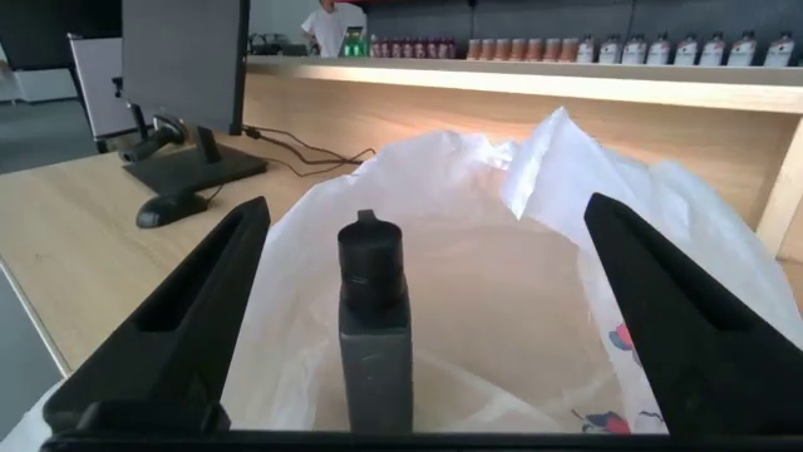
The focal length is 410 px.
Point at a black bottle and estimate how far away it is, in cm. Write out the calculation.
Pixel: (374, 300)
Opposite edges: (339, 324), (409, 321)
Size in pixels = √((409 − 339)² + (324 − 321)²) = 70 px
True size ≈ 2.9 cm
Depth = focal length × true size / size in pixels = 410 × 2.9 / 70 = 17.0 cm
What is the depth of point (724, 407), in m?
0.069
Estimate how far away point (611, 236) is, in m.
0.110
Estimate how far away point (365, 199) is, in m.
0.249
